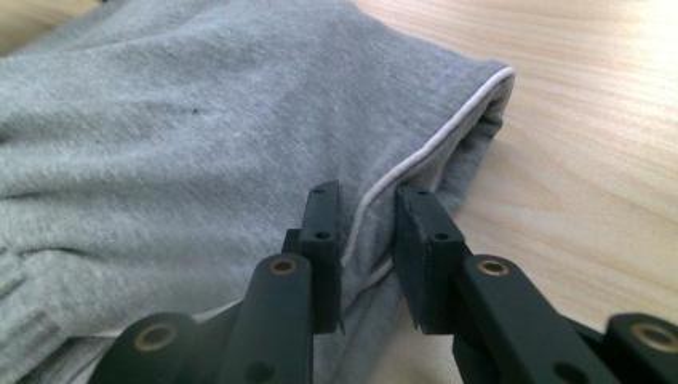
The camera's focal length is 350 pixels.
**Question:** Is the point at (215, 200) at less than 0.15m from the camera?
**Answer:** Yes

**Question:** Is the point at (562, 244) at less than 0.24m from the camera?
**Answer:** Yes

**Question:** Is the point at (566, 159) at less than 0.24m from the camera?
**Answer:** Yes

**Question:** Is the point at (606, 199) at less than 0.073m from the camera?
**Answer:** No

**Question:** Is the point at (205, 136) at less than 0.25m from the camera?
**Answer:** Yes

**Question:** Is the point at (405, 76) at less than 0.2m from the camera?
**Answer:** Yes

**Question:** Depth estimate for the point at (445, 248), please. (Unit: m)
**Answer:** 0.072m

